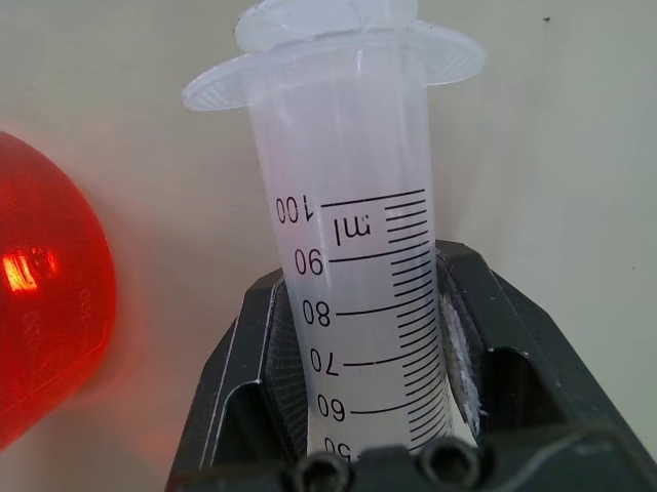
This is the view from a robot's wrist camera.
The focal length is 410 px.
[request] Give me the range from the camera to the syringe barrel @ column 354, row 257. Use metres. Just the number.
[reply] 0.071
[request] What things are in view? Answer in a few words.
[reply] Plastic syringe, red rounded object, black gripper, pale surface
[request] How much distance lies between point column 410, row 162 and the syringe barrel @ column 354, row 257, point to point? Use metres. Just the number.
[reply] 0.020
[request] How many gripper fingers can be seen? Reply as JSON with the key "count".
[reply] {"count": 2}
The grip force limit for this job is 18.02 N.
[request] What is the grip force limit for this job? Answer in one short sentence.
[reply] The grip force limit is 18.02 N.
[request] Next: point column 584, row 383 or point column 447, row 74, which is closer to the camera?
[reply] point column 584, row 383
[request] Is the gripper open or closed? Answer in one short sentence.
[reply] The gripper is closed around an object.
